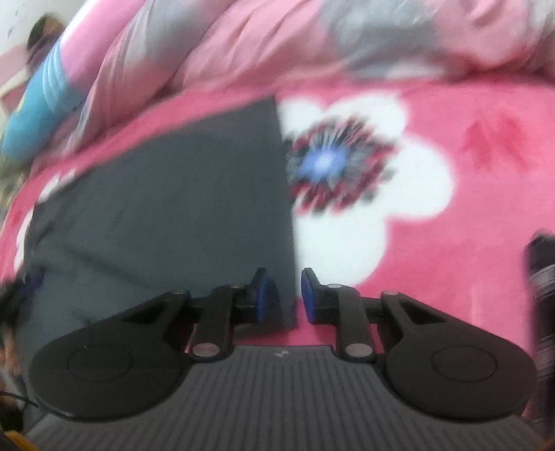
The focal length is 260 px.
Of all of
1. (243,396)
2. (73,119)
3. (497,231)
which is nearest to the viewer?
(243,396)

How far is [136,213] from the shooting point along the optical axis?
24.5 centimetres

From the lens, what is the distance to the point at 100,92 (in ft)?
1.167

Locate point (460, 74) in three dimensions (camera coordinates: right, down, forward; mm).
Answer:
(232, -187, 243)

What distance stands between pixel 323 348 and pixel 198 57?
46.9 centimetres

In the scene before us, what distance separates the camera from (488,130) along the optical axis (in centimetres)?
19.9

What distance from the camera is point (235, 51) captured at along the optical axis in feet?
1.099

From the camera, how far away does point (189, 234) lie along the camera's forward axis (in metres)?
0.209

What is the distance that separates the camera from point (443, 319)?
6.7cm

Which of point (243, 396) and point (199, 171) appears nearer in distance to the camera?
point (243, 396)

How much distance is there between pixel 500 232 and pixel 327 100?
0.233m

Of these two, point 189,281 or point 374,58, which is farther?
point 374,58

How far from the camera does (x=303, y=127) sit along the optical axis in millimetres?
268

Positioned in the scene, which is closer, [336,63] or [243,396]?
[243,396]

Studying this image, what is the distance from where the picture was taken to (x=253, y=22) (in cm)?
31.4

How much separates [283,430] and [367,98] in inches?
12.21

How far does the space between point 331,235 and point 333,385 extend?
139 mm

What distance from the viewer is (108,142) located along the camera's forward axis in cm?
42.9

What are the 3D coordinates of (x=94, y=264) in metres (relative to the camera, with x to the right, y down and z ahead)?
(-0.196, 0.050, 0.214)

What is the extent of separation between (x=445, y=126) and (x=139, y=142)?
0.414 m

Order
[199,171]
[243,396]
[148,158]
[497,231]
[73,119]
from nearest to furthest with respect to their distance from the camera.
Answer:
[243,396], [497,231], [199,171], [148,158], [73,119]

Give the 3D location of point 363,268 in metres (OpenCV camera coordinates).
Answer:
(0.051, 0.034, 0.160)

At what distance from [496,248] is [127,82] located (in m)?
0.568
